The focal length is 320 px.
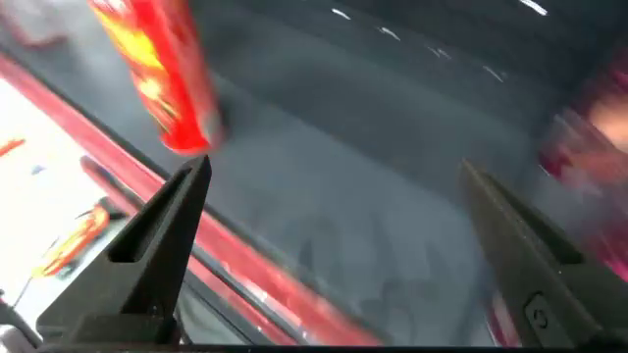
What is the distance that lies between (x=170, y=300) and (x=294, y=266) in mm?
197

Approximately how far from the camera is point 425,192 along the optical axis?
0.32 metres

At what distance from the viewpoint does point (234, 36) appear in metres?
0.48

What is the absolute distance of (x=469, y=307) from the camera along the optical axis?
0.848 ft

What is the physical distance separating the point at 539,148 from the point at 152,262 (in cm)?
40.3

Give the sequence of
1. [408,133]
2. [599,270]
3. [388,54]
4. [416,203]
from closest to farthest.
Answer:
1. [599,270]
2. [416,203]
3. [408,133]
4. [388,54]

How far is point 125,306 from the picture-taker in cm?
6.5

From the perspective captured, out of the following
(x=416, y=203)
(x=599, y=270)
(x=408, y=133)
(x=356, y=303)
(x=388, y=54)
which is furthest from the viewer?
(x=388, y=54)

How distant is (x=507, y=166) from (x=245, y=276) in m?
0.29

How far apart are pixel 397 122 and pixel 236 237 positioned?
0.751 feet

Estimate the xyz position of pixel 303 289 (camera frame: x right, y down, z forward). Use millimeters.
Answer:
(-7, 95, 266)

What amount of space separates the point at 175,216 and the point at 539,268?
9.5 centimetres

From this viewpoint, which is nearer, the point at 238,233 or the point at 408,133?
the point at 238,233

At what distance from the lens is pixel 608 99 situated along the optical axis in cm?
30.8

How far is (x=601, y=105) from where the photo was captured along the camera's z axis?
0.32 metres

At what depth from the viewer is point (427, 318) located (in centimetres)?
25.3

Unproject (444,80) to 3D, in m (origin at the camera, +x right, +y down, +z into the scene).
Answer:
(0.175, -0.124, 0.417)

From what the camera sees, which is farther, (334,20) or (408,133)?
(334,20)

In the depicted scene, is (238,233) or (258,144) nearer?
(238,233)

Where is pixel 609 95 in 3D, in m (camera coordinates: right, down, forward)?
(0.288, -0.078, 0.306)

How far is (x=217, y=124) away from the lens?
1.160ft

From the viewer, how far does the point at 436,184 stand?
0.33m

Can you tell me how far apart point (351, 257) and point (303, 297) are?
0.05 meters
